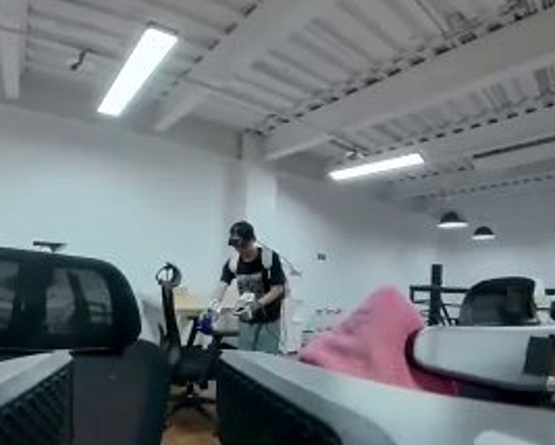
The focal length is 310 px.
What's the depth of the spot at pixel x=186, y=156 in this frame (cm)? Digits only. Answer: 373.4
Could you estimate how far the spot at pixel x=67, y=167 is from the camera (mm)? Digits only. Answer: 2706
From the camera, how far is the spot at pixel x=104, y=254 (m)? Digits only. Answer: 2.984
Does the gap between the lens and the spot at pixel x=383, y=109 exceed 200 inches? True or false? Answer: false
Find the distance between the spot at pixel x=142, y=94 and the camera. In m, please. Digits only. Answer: 3.151
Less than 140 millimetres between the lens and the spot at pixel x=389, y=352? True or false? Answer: false
